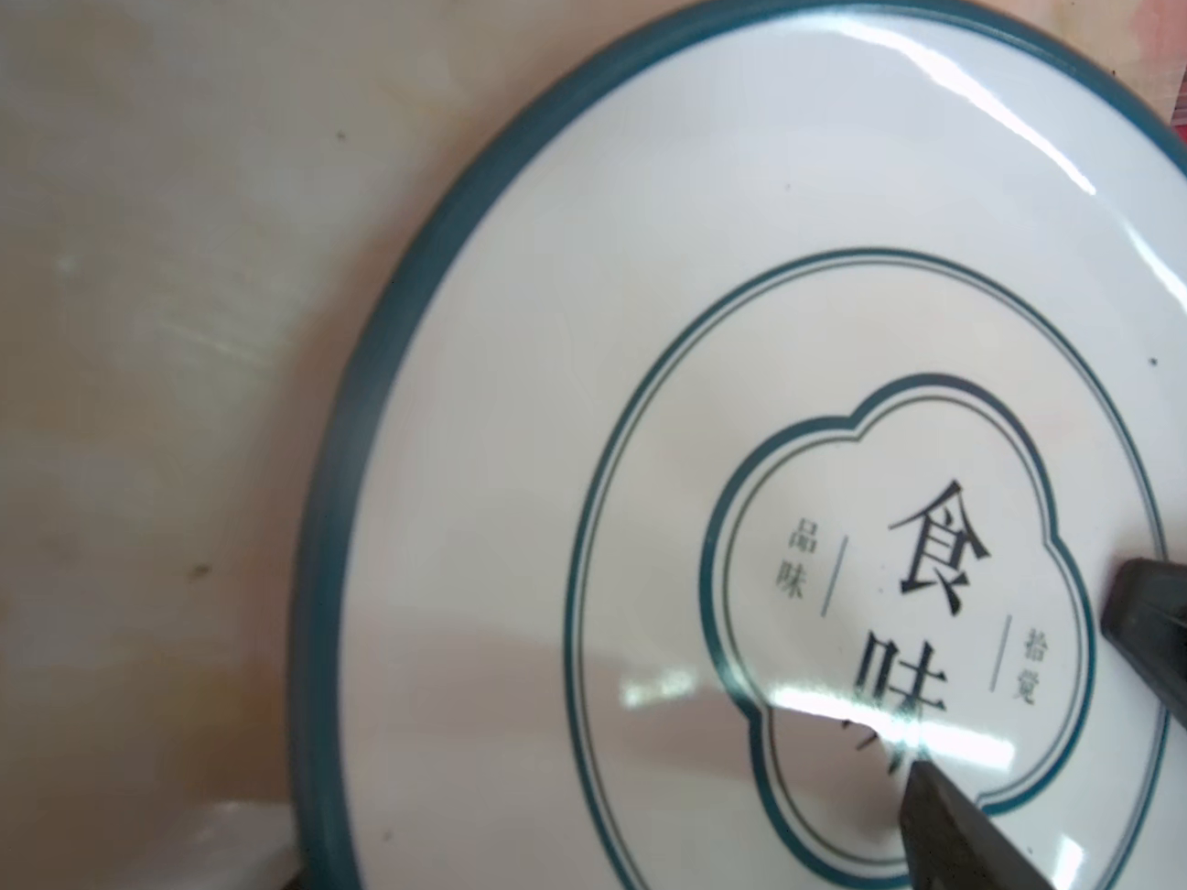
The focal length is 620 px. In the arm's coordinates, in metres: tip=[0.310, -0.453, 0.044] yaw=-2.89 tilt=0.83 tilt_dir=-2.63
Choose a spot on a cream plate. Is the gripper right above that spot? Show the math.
Cream plate: at (830, 342)
Where the gripper would land: (661, 794)
Offset right in the image ≈ 0.040 m
Offset up in the image ≈ 0.061 m
Image right, in the arm's axes = (cos(yaw), sin(yaw)) = (cos(-2.89), sin(-2.89)) = (-0.969, -0.249)
Image up, in the arm's axes = (-sin(yaw), cos(yaw)) = (0.249, -0.969)
Move = offset right * image right + offset up * image up = 0.040 * (-0.969, -0.249) + 0.061 * (0.249, -0.969) = (-0.024, -0.069) m
Goal = tip + move = (0.310, -0.453) + (-0.024, -0.069) = (0.286, -0.522) m
Distance to move = sqrt((-0.024)^2 + (-0.069)^2) = 0.073 m
Lined up (within 0.02 m)? 0.073 >= 0.02, so no
